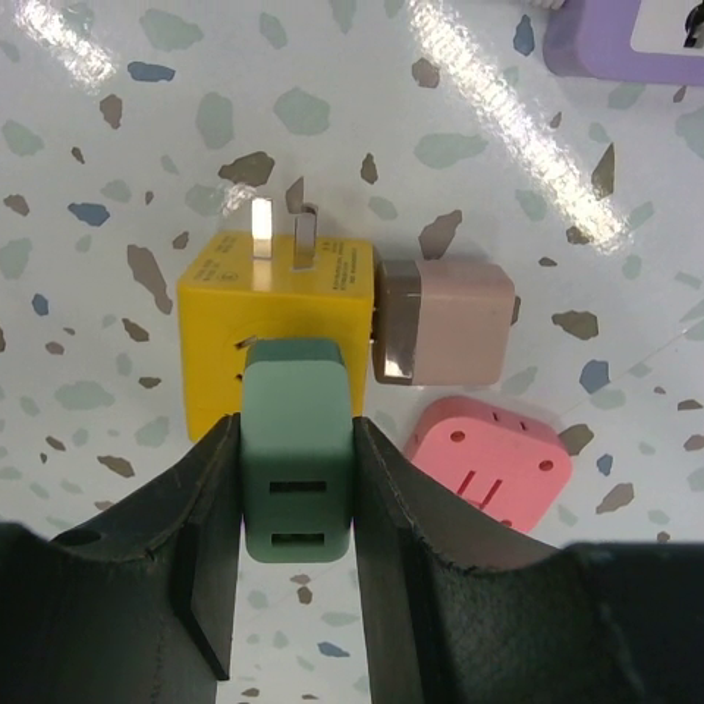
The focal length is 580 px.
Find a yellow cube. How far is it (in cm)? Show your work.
Position in the image: (238, 299)
Edges: (181, 336), (368, 336)
Span in pixels = 368 - 181 = 187 px
True span ~ 5.7 cm
Depth = focal length * true span / span in pixels = 580 * 5.7 / 187 = 17.7 cm
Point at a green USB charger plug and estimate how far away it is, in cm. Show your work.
Position in the image: (297, 426)
Edges: (297, 339), (297, 561)
Span in pixels = 561 - 339 = 222 px
True span ~ 5.4 cm
Depth = focal length * true span / span in pixels = 580 * 5.4 / 222 = 14.1 cm
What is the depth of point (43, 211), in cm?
22.4
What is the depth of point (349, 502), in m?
0.131
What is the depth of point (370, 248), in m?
0.202
